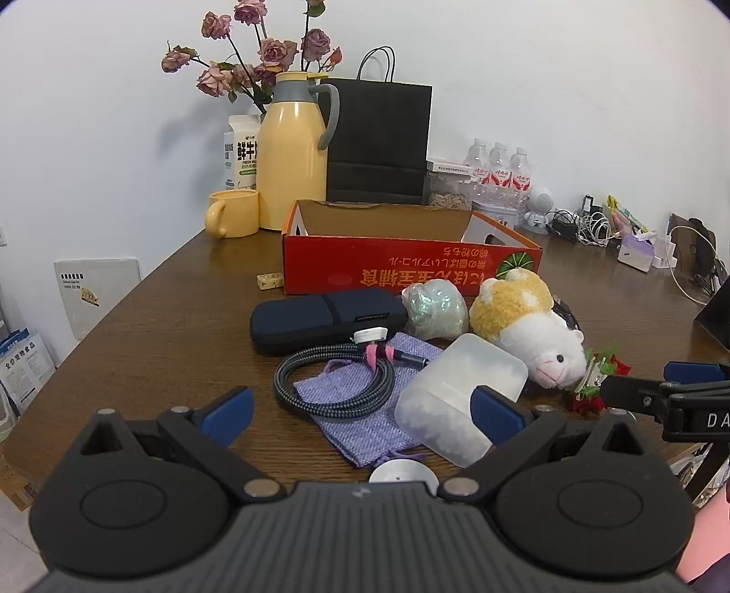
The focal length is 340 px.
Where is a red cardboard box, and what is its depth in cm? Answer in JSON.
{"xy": [336, 246], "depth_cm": 36.3}
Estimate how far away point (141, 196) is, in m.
0.807
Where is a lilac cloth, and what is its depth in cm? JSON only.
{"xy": [371, 437], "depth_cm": 20.2}
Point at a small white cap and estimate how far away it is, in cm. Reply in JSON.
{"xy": [376, 334], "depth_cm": 27.5}
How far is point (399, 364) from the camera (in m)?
0.262
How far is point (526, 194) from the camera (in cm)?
82.0
